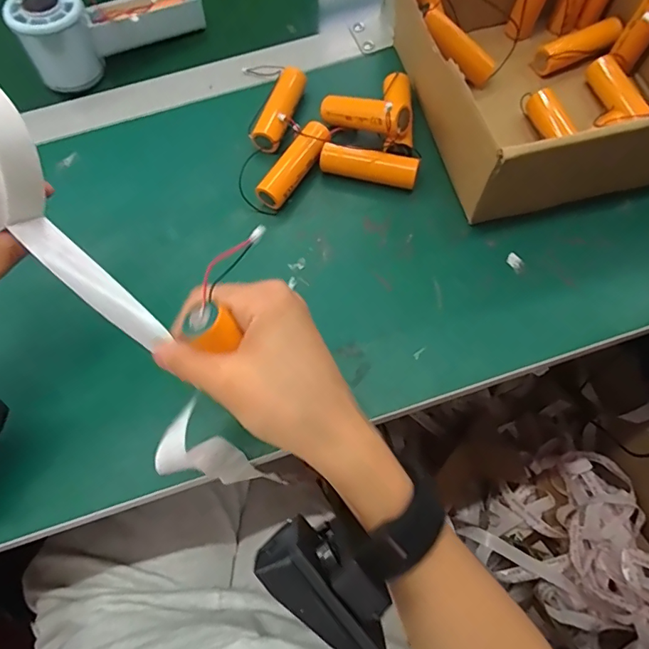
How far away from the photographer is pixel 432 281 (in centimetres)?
32.4

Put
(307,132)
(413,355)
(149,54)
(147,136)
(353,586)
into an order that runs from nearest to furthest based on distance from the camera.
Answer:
(353,586)
(413,355)
(307,132)
(147,136)
(149,54)

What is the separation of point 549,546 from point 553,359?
57.4 centimetres

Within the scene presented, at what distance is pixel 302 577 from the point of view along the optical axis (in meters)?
0.204

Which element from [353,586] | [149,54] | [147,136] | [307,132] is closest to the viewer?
[353,586]

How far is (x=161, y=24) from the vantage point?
0.403 m

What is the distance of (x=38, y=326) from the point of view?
1.041 ft

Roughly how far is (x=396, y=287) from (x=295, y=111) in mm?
175

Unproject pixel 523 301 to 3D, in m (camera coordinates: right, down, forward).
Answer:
(0.135, -0.016, 0.317)

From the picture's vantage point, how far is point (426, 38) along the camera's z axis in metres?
0.323

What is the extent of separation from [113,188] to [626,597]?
0.794m

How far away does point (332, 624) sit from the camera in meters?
0.212

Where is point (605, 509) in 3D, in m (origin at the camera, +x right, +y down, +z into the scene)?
(0.405, 0.267, 0.674)

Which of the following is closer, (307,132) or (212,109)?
(307,132)

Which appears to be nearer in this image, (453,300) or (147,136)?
(453,300)

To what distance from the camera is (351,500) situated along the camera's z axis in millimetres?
214

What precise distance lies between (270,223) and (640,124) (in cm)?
24.4

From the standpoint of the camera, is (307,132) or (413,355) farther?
(307,132)

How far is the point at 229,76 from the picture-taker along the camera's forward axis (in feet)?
1.327

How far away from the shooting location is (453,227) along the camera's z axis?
0.338 metres

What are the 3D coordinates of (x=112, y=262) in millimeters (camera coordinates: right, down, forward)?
(-164, -48, 361)

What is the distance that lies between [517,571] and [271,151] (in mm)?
661

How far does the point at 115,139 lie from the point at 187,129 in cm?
6.0
